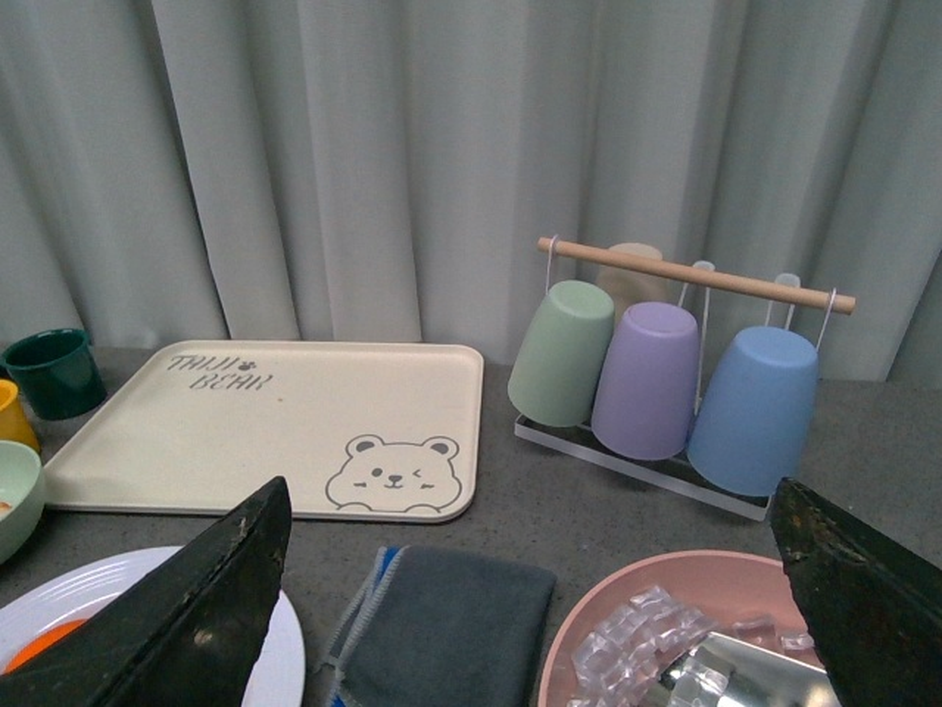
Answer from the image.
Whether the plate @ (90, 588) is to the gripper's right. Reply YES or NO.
NO.
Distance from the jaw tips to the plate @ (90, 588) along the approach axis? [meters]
0.196 m.
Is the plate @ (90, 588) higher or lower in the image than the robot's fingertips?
Lower.
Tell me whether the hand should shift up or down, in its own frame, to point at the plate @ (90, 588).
Down.
